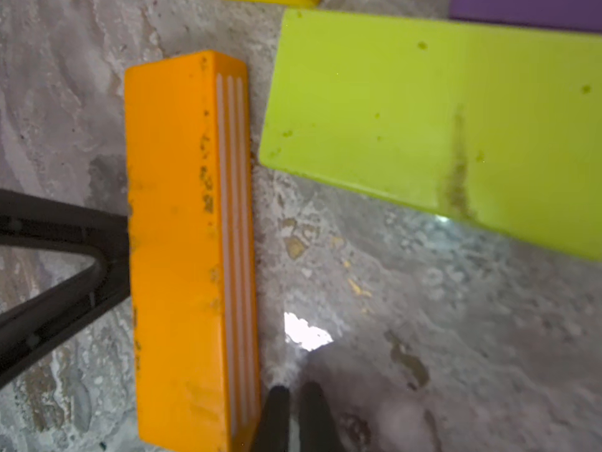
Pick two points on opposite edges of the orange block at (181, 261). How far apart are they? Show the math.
Real size ≈ 3.1 cm
Endpoints: (130, 264), (254, 258)
Apparent size = √((254 − 130)² + (264 − 258)²) = 124 px
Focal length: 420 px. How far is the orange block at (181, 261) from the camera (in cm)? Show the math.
Depth = focal length × real size ÷ apparent size = 420 × 3.1 ÷ 124 = 10.5 cm
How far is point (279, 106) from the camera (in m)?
0.083
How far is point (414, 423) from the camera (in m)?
0.088
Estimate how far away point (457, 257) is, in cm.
8.3
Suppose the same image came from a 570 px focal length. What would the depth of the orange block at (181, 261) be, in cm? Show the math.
Depth = focal length × real size ÷ apparent size = 570 × 3.1 ÷ 124 = 14.2 cm
